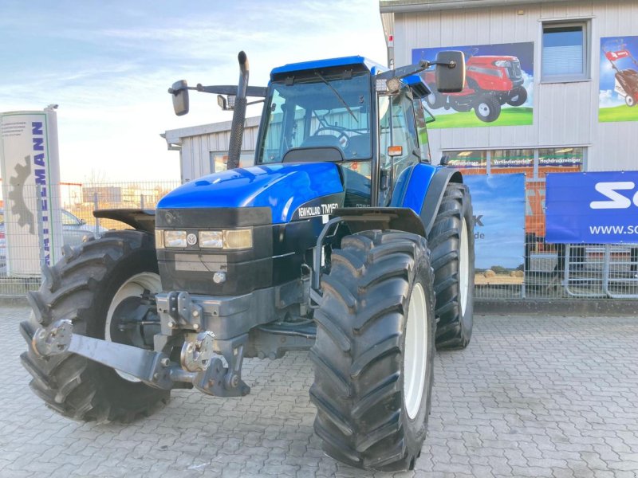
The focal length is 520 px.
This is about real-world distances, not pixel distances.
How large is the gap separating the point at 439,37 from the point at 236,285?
323 inches

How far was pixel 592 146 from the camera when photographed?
9.48 metres

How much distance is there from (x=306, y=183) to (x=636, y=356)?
3.63m

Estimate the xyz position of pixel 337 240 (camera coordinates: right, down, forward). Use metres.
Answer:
(0.13, 0.01, 3.70)

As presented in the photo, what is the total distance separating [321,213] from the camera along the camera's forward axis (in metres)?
3.52

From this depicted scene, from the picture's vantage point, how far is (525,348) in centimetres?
509

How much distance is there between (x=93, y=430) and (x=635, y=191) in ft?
20.5

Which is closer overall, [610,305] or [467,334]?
[467,334]

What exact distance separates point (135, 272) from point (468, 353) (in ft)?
10.4

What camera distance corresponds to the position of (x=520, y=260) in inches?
264

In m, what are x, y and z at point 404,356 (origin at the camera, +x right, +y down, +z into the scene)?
(0.47, 0.65, 2.86)

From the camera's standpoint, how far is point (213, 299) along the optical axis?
285 centimetres

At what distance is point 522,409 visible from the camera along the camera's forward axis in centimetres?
366

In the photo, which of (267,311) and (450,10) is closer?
(267,311)

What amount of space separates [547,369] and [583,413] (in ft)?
3.05

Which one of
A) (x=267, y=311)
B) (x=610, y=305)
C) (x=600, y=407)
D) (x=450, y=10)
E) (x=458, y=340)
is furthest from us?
(x=450, y=10)

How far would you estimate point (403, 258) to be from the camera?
272cm

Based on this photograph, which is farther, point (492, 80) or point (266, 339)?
point (492, 80)

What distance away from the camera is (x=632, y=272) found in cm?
657

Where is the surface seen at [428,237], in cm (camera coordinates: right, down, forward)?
(92, -1, 439)

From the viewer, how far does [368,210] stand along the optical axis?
3104mm

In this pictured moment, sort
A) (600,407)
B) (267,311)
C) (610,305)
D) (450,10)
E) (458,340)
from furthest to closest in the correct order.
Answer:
(450,10)
(610,305)
(458,340)
(600,407)
(267,311)

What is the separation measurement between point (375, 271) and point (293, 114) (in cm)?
191
